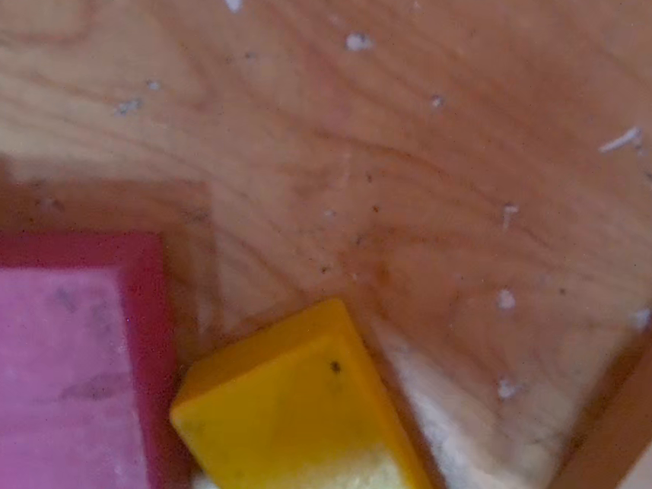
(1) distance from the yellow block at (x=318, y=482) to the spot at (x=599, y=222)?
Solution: 6.3 cm
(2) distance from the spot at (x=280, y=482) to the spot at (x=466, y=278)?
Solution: 4.5 cm
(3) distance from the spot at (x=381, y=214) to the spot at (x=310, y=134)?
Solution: 1.7 cm
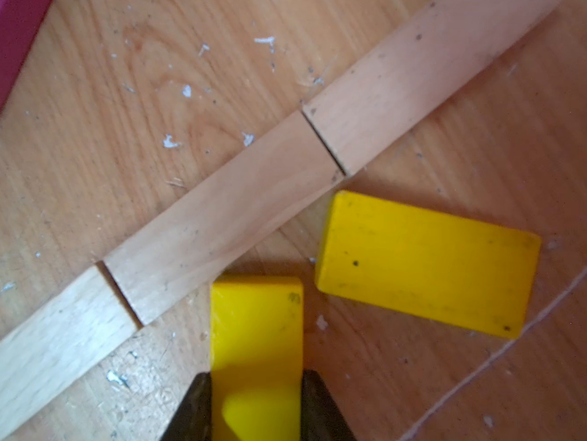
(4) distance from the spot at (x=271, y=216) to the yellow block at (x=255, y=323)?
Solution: 3.0 cm
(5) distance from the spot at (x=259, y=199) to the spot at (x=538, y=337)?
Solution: 10.2 cm
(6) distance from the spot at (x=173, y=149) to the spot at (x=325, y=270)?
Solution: 6.5 cm
